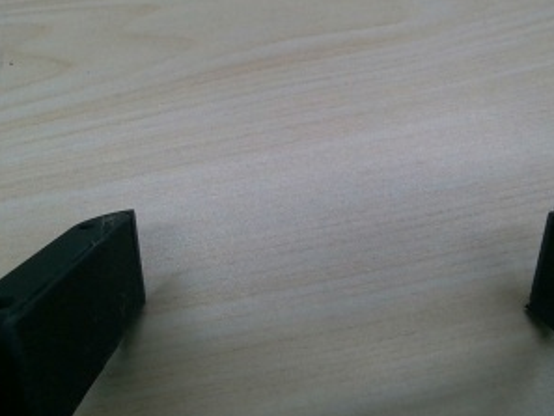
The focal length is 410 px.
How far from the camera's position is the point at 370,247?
0.10 meters

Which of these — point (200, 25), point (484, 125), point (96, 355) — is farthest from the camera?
point (200, 25)

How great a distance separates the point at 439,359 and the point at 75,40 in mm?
155

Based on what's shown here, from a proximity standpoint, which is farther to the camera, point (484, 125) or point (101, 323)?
point (484, 125)

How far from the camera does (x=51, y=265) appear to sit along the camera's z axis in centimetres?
6.9

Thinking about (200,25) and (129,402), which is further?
(200,25)

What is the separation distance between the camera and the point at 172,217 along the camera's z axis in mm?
114

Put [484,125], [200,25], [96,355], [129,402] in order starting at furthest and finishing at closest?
[200,25] → [484,125] → [129,402] → [96,355]

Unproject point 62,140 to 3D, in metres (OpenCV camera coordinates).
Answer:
(-0.066, -0.021, 0.129)

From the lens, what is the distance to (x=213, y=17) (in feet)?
0.48

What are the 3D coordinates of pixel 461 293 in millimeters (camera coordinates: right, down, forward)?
(46, 21, 98)

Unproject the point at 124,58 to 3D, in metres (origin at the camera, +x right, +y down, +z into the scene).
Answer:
(-0.053, -0.052, 0.142)

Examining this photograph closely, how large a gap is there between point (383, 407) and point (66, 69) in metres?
0.14

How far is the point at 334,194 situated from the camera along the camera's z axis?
11.3 cm

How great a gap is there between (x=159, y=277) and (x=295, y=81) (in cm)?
7.4

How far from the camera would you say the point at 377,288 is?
0.330ft

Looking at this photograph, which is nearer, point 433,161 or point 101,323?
point 101,323

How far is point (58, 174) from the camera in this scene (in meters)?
0.12

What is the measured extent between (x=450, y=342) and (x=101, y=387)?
0.08 meters

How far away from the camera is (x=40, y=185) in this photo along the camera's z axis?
123mm

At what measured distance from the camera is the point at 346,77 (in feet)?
0.43

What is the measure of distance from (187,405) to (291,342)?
0.03 meters
